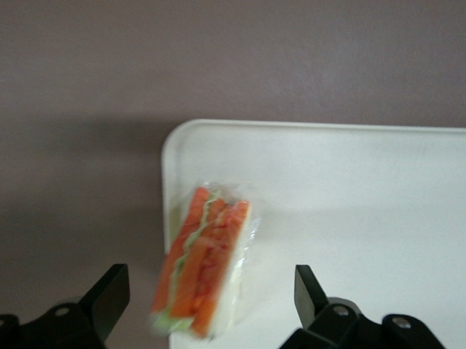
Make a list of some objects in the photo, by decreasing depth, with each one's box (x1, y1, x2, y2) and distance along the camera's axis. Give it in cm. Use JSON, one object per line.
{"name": "white tray", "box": [163, 120, 466, 349], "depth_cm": 26.8}
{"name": "plastic wrapped sandwich", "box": [151, 187, 253, 338], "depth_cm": 17.6}

